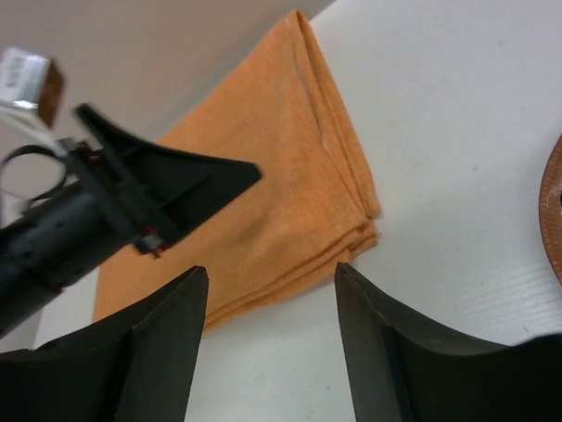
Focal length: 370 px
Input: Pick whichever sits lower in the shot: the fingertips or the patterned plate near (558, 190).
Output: In the shot, the fingertips appear lower than the patterned plate near (558, 190).
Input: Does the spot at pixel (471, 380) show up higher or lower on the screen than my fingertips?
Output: In the shot, the spot at pixel (471, 380) appears lower than the fingertips.
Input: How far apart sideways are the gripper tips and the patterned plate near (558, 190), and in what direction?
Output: Estimate: 15.9 cm right.
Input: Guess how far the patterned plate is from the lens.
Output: The camera is 20.2 cm from the patterned plate.
